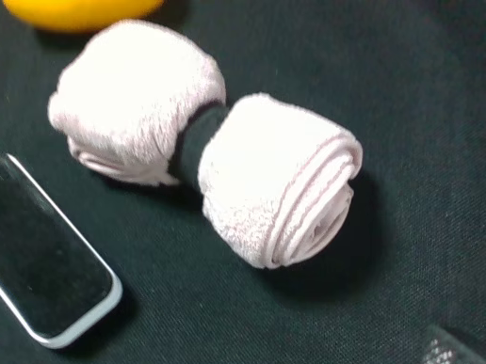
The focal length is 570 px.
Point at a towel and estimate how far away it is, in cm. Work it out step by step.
Location: (277, 165)
Edges: (239, 254), (310, 112)
Span in pixels = √((310 − 239)² + (254 − 112)²) = 159 px
Physical span ≈ 8.7 cm
Distance = focal length × physical span ÷ span in pixels = 570 × 8.7 ÷ 159 = 31.2 cm
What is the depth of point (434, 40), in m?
0.414
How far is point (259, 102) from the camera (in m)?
0.317
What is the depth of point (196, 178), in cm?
32.3
